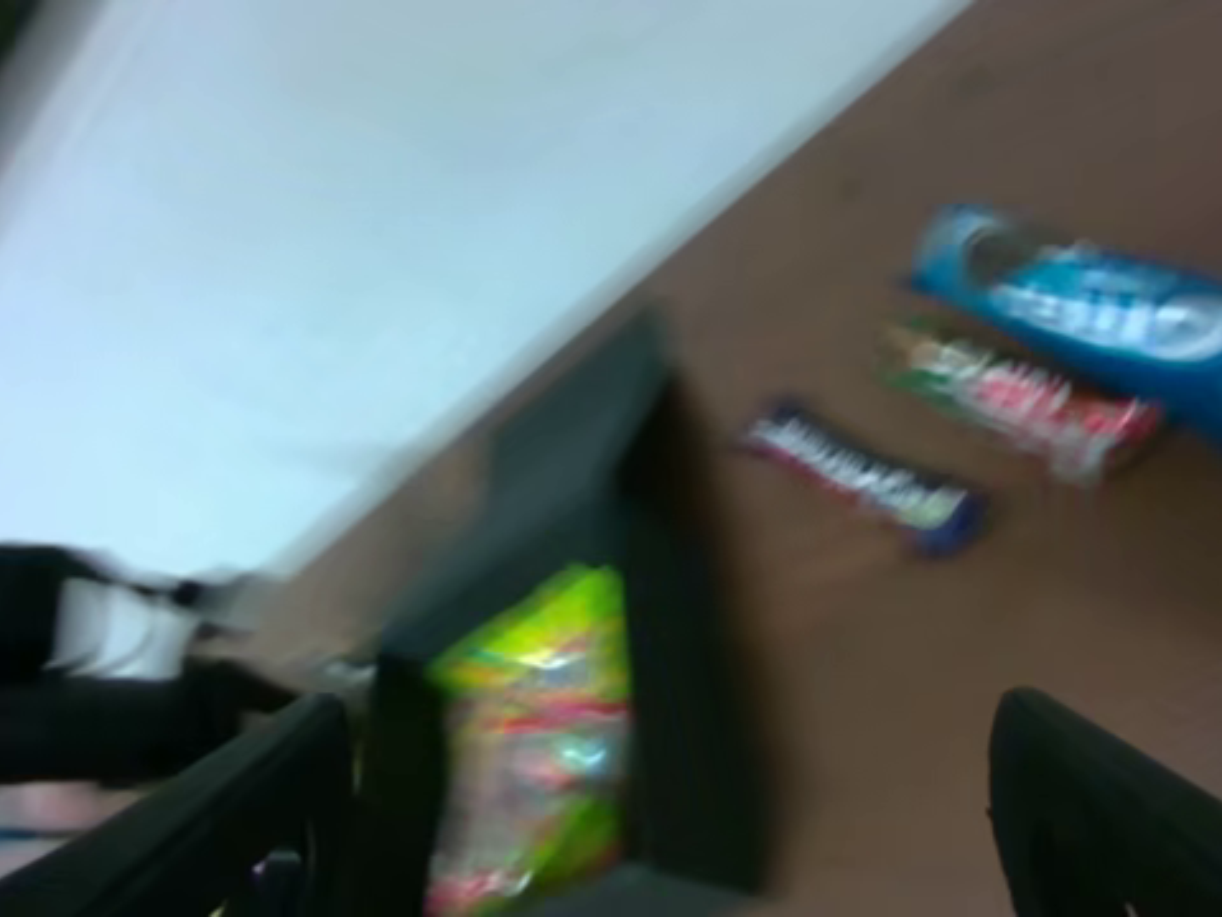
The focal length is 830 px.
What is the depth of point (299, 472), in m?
0.764
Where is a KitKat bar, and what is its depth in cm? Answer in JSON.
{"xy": [1083, 429], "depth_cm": 30.2}
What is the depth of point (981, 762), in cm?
29.3
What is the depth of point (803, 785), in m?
0.334
